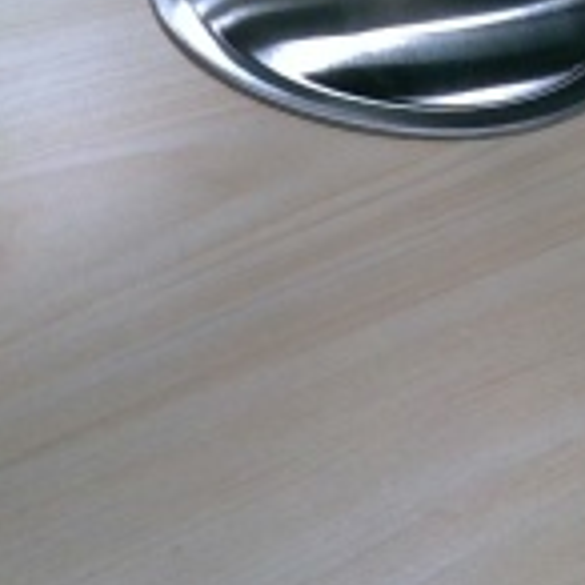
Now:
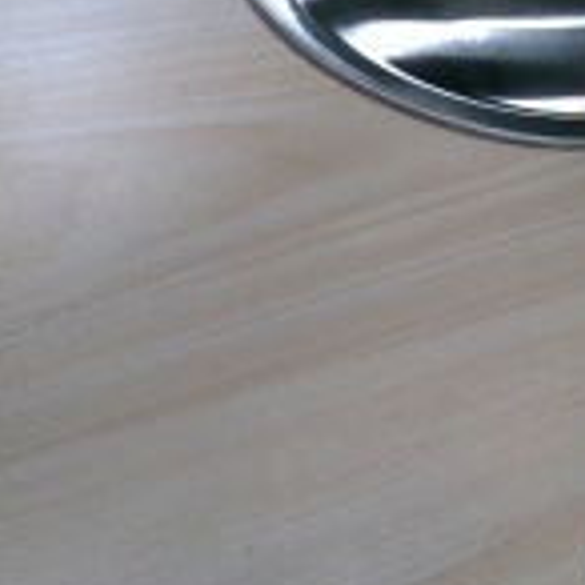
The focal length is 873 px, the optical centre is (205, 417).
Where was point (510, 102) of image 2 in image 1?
[422, 101]
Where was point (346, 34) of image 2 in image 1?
[262, 55]
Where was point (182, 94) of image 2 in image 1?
[105, 130]
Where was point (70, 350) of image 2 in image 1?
[6, 382]
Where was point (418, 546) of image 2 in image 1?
[340, 532]
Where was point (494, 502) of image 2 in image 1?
[412, 483]
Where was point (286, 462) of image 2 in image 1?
[212, 465]
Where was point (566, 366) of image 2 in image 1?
[481, 347]
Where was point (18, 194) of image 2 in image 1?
out of view
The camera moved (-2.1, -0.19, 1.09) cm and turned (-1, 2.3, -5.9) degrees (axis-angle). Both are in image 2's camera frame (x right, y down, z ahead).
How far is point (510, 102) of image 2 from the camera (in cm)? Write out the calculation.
Match in image 1: (422, 101)
Lens distortion: small
Without the rotation = (422, 101) rotated by (1, -2.3, 5.9) degrees = (418, 109)
Shift in x = 418 - 510 = -92 px
Pixels from centre = 418 - 205 = 213 px
Depth = (focal length × move right - pixels from centre × move ahead) / shift = (873 × (-2.1) - 213 × 1.09) / (-92) = (-1833.3 - 232.17) / (-92) = -2065.47 / (-92) = 22.5 cm
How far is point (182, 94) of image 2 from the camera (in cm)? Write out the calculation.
Match in image 1: (105, 130)
Lens distortion: small
Without the rotation = (105, 130) rotated by (1, -2.3, 5.9) degrees = (100, 101)
Shift in x = 100 - 182 = -82 px
Pixels from centre = 100 - 205 = -105 px
Depth = (focal length × move right - pixels from centre × move ahead) / shift = (873 × (-2.1) - (-105) × 1.09) / (-82) = (-1833.3 - (-114.45)) / (-82) = -1718.85 / (-82) = 21.0 cm
